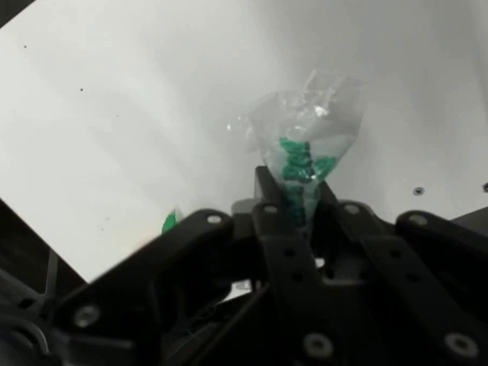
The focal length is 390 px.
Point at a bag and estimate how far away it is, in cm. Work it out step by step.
Pixel: (307, 123)
Opposite edges: (270, 171), (360, 102)
Size in pixels = sqrt((360 - 270)^2 + (171 - 102)^2) = 113 px
Actual size: about 4.3 cm
Distance = focal length * actual size / size in pixels = 390 * 4.3 / 113 = 14.8 cm
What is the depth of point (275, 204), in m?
0.130
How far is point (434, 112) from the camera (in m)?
0.267
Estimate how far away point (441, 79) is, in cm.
25.5
